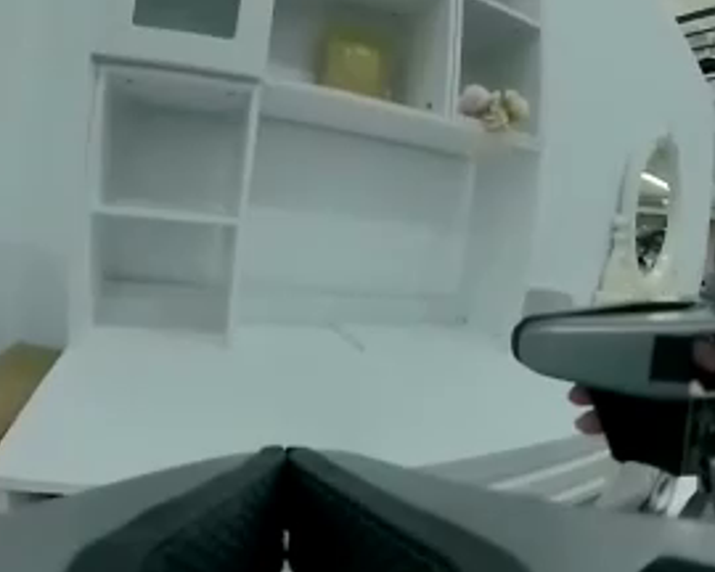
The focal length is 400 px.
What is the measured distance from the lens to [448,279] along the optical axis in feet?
3.824

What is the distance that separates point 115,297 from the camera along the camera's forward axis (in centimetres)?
77.8

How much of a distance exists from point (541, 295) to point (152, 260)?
1125 mm

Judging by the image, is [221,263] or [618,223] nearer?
[221,263]

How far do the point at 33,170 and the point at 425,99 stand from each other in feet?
2.928

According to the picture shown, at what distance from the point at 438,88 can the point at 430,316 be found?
2.013 feet

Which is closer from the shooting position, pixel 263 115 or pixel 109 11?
pixel 109 11

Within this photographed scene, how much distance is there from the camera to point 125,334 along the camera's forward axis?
0.678 meters

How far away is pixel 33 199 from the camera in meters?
0.679

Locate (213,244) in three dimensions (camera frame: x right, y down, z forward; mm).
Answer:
(-327, -92, 864)

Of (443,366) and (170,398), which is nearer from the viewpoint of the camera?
(170,398)

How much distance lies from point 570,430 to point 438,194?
70.0cm

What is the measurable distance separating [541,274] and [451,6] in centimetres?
90.7

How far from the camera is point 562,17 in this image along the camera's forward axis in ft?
3.919

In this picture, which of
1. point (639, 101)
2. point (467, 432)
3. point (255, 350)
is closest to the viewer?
point (467, 432)

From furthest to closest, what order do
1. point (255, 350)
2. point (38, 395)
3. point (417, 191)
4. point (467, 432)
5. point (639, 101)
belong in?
point (639, 101) > point (417, 191) > point (255, 350) > point (467, 432) > point (38, 395)

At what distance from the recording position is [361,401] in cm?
60.6

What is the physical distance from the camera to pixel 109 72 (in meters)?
0.514

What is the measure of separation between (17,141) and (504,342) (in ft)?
4.131

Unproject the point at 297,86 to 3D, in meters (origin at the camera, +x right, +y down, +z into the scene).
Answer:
(-0.096, -0.352, 0.644)

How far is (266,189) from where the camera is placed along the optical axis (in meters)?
0.898

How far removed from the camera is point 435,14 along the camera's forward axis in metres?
0.788

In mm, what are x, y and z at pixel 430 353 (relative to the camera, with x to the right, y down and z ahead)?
(161, 149, 889)
